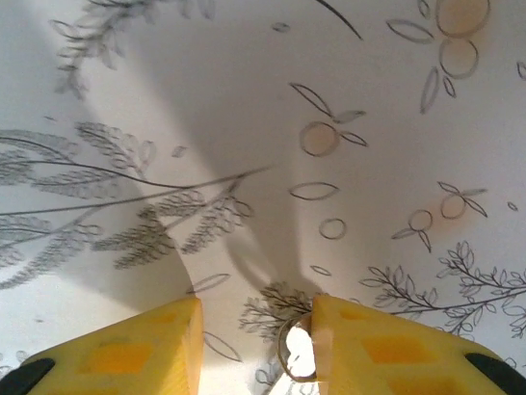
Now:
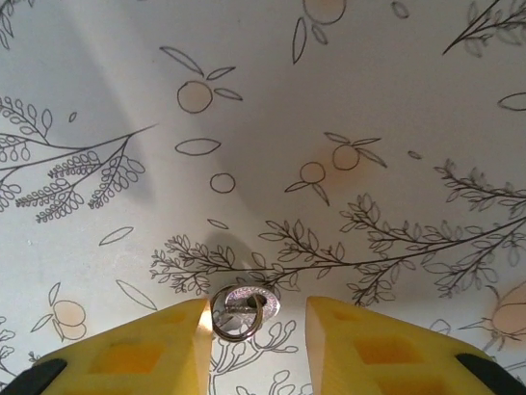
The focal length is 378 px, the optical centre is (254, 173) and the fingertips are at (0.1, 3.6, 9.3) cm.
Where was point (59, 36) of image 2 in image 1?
[178, 60]
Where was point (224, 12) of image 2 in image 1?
[363, 54]
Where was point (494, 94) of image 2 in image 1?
out of view
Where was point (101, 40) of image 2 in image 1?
[226, 70]
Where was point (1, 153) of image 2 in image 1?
[83, 189]
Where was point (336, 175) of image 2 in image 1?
[442, 223]
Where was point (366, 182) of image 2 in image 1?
[467, 230]
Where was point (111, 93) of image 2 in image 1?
[228, 129]
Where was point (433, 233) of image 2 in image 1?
[516, 279]
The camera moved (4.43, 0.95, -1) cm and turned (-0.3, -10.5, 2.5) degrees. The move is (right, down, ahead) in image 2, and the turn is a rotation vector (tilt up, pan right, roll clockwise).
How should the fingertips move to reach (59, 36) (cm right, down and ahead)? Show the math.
Same point in image 1: (178, 60)
Lens distortion: small
Without the rotation = (178, 60) rotated by (0.3, 10.5, -2.5) degrees = (243, 62)
Shift in x = 243 - 59 = 184 px
Pixels from centre = 243 - 254 = -11 px
Depth = (focal length * move right - pixels from centre * move ahead) / shift = (378 * 4.43 - (-11) * (-1)) / 184 = (1674.54 - 11) / 184 = 1663.54 / 184 = 9.0 cm
Right of the camera = (x - centre x) * depth / focal length = (59 - 254) * 9.0 / 378 = -4.6 cm
Down from the camera = (y - centre y) * depth / focal length = (36 - 173) * 9.0 / 378 = -3.3 cm
Offset = (right, down, depth) - fingertips = (-4.6, -3.3, 9.0) - (0.1, 3.6, 9.3) = (-4.7, -6.9, -0.3) cm
Between the fingers? no
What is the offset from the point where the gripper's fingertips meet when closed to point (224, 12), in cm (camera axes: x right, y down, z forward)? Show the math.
Same point in image 1: (363, 54)
Lens distortion: small
Without the rotation = (363, 54) rotated by (0.3, 10.5, -2.5) degrees = (437, 36)
Shift in x = 437 - 224 = 213 px
Pixels from centre = 437 - 254 = 183 px
Depth = (focal length * move right - pixels from centre * move ahead) / shift = (378 * 4.43 - 183 * (-1)) / 213 = (1674.54 - (-183)) / 213 = 1857.54 / 213 = 8.7 cm
Right of the camera = (x - centre x) * depth / focal length = (224 - 254) * 8.7 / 378 = -0.7 cm
Down from the camera = (y - centre y) * depth / focal length = (12 - 173) * 8.7 / 378 = -3.7 cm
Offset = (right, down, depth) - fingertips = (-0.7, -3.7, 8.7) - (0.1, 3.6, 9.3) = (-0.8, -7.3, -0.6) cm
Between the fingers? no
